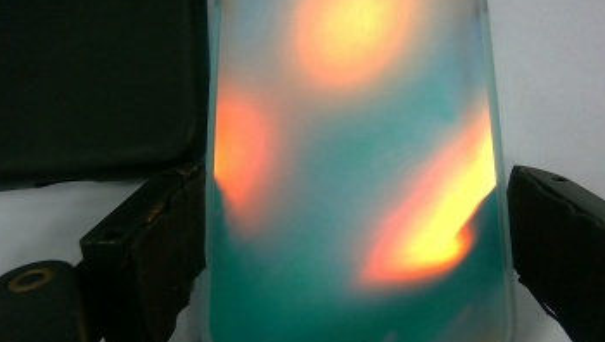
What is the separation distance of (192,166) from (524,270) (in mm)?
76

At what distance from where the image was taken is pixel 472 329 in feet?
0.257

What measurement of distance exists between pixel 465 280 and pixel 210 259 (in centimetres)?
5.6

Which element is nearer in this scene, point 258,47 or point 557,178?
point 557,178

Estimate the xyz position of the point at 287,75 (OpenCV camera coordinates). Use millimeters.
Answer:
(-3, -23, 92)

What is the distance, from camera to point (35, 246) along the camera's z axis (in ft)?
0.328

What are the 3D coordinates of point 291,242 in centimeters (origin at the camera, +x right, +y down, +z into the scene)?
(-0.2, 1.6, 8.3)

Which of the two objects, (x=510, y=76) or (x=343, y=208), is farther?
(x=510, y=76)

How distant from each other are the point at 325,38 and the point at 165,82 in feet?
0.138

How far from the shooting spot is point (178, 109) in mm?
96

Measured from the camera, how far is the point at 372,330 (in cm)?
7.8

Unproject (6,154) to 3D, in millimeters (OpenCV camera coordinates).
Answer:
(-72, -4, 95)

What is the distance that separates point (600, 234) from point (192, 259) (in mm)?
73

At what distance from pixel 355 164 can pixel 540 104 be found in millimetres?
60

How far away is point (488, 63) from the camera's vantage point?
9.3 centimetres

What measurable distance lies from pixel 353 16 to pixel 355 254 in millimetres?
58

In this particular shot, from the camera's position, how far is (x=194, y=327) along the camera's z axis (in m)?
0.082

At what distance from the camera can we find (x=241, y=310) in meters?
0.080

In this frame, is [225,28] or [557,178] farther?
[225,28]

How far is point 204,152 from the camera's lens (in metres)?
0.090

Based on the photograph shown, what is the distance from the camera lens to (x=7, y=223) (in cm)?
10.1
